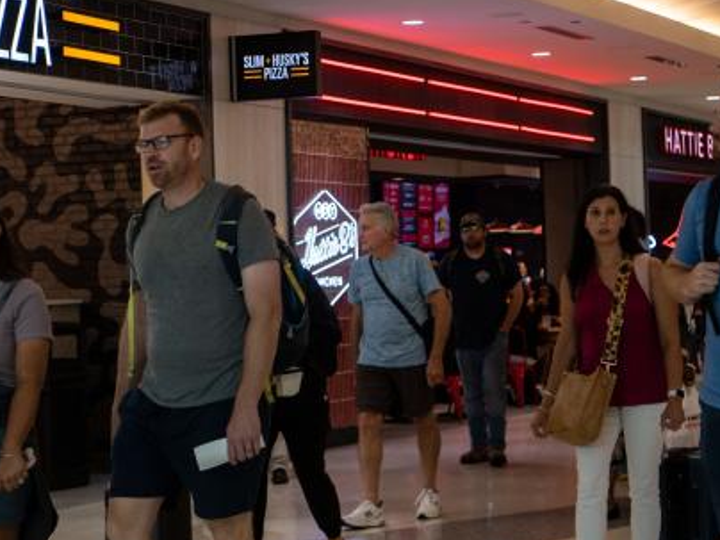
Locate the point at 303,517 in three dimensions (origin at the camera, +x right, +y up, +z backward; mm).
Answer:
(-290, -1275, -8447)

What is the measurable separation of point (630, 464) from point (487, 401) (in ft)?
16.4

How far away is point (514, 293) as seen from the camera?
1173 cm

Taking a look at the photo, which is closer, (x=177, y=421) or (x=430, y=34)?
(x=177, y=421)

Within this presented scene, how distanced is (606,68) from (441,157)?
9.15ft

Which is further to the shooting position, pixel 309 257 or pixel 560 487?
pixel 309 257

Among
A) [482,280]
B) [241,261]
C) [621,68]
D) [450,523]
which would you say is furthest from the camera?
[621,68]

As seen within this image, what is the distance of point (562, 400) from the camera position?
5.86 metres

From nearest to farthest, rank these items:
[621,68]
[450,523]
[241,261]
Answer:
[241,261] < [450,523] < [621,68]

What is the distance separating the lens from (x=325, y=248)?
12920mm

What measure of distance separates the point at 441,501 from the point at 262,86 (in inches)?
150

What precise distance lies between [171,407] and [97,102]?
682cm

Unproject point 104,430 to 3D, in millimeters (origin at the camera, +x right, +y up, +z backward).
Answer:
(-1820, -1140, -11605)

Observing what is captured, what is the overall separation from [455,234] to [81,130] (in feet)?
25.2

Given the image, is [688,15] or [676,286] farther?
[688,15]

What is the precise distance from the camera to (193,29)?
11430 mm

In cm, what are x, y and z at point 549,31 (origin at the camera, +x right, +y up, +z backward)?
(160, 202, -1376)

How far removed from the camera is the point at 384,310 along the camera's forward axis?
27.0 feet

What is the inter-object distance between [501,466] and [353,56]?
421 cm

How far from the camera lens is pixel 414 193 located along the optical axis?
17866 mm

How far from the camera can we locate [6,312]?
4.50 m

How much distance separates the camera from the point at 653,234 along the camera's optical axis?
21.5m

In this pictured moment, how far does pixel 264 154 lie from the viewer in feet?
39.5
